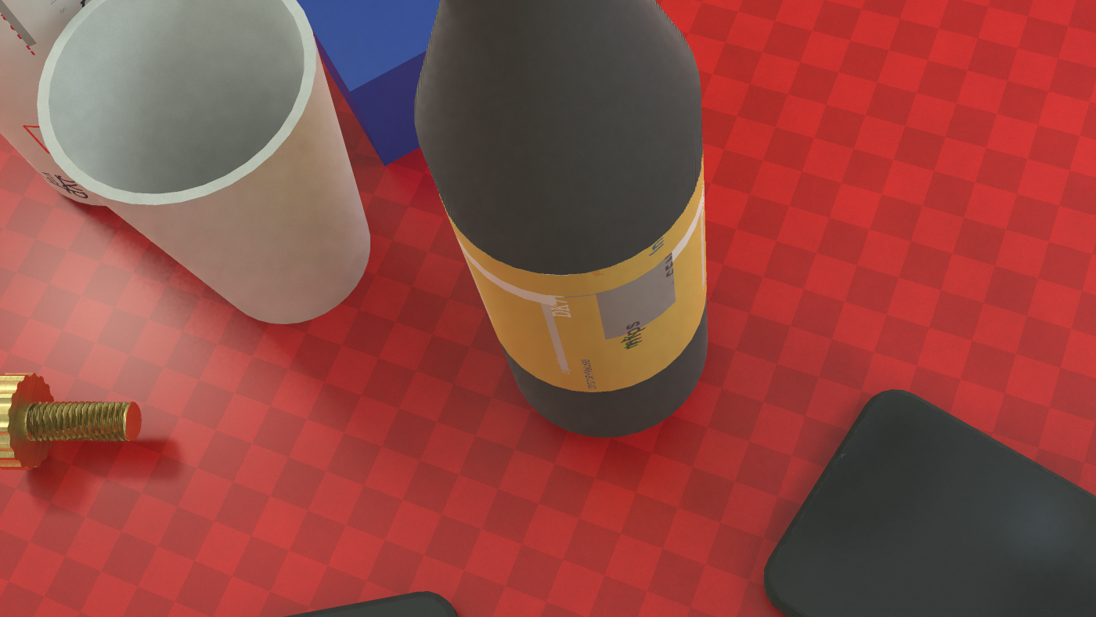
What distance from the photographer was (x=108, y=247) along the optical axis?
441 mm

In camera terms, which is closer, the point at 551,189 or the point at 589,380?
the point at 551,189

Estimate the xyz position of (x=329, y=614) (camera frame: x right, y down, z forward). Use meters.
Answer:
(-0.061, 0.085, 0.376)

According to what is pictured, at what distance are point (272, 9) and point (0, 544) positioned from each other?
18.2cm

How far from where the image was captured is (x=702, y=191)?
0.309m

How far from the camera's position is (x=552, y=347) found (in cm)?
33.3

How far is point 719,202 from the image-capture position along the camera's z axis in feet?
1.381

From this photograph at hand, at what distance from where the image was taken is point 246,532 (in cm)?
39.7

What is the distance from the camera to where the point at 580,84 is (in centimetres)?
24.5

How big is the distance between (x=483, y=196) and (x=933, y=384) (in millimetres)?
179

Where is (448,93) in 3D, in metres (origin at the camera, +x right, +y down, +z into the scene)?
(-0.019, -0.041, 0.257)

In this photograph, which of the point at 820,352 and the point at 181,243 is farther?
the point at 820,352

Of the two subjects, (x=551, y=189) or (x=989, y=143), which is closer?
(x=551, y=189)

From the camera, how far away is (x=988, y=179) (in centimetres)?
41.3

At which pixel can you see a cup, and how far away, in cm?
(200, 124), 40.1 cm

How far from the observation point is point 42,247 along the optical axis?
444mm

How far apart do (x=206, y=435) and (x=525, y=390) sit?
0.101 meters

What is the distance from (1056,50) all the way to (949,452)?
142 millimetres
